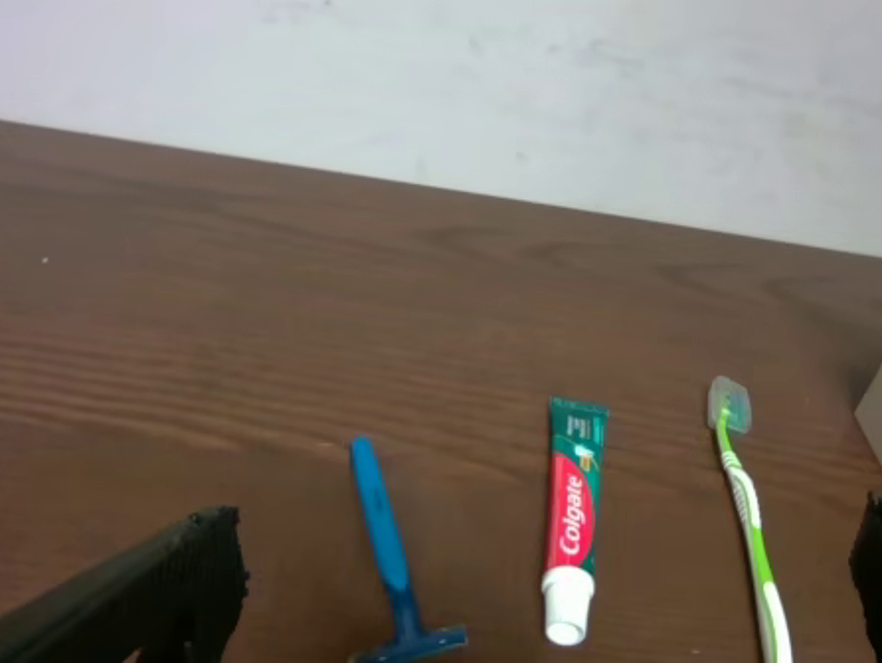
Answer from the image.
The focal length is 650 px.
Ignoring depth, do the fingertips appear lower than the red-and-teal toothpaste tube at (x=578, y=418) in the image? Yes.
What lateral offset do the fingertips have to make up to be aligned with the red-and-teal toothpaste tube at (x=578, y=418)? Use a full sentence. The lateral move that lines the hand up with the red-and-teal toothpaste tube at (x=578, y=418) is 2.3 cm right.
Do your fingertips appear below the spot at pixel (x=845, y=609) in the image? No.
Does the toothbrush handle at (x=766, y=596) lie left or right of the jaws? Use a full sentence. Relative to the end effector, the toothbrush handle at (x=766, y=596) falls on the right.
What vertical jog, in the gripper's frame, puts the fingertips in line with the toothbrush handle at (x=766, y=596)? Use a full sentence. Looking through the wrist camera, the vertical separation between the gripper's forward line and the toothbrush handle at (x=766, y=596) is 16.2 cm down.
